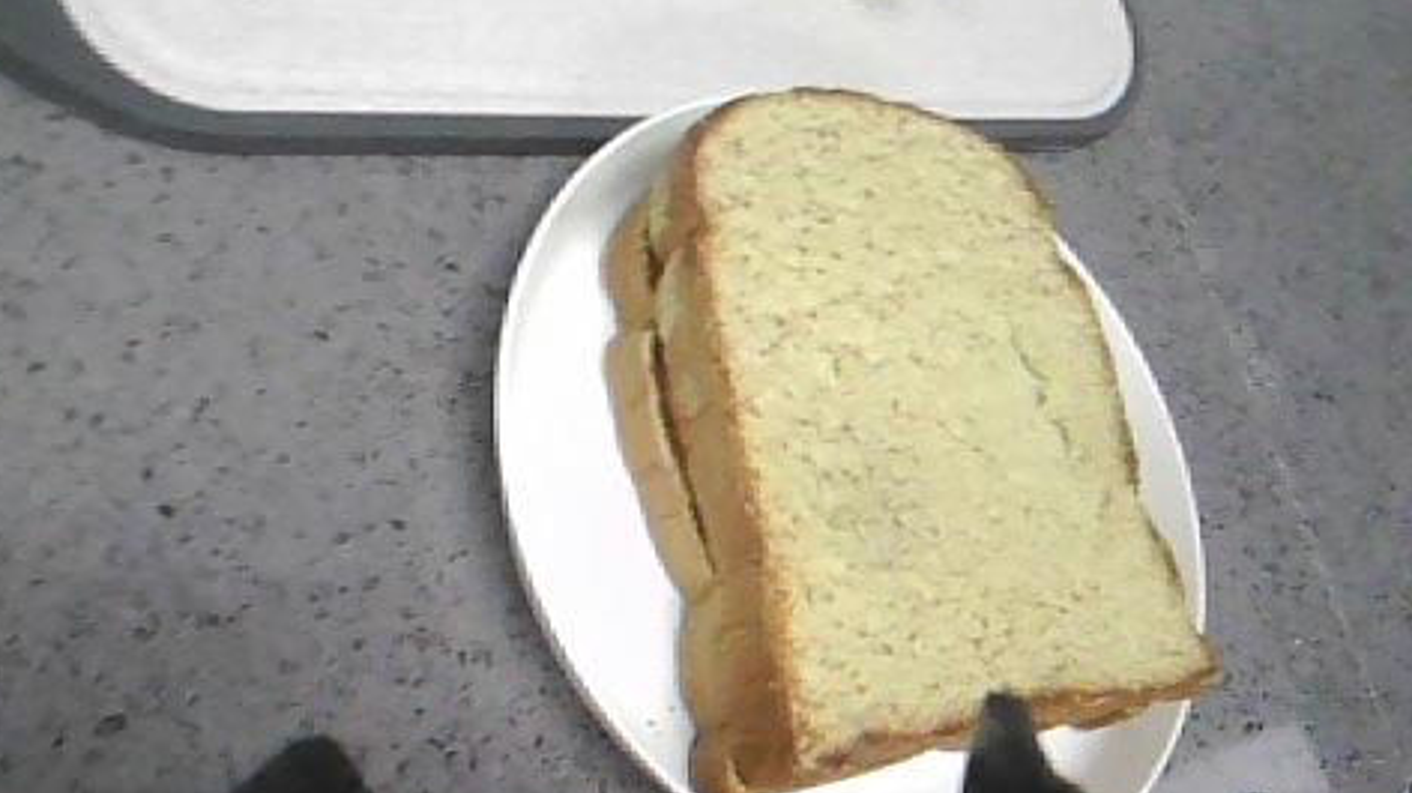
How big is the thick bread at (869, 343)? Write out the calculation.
Physical size ≈ 14.1 cm
Opposite edges: (813, 90), (959, 744)
Size in pixels = sqrt((959 - 813)^2 + (744 - 90)^2) = 670 px
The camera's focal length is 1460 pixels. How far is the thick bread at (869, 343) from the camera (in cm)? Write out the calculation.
Depth = focal length * physical size / size in pixels = 1460 * 14.1 / 670 = 30.7 cm
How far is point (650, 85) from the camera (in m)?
0.339
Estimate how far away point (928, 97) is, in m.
0.388
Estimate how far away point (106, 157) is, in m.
0.276
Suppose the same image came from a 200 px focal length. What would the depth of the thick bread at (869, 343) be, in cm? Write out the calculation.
Depth = focal length * physical size / size in pixels = 200 * 14.1 / 670 = 4.2 cm
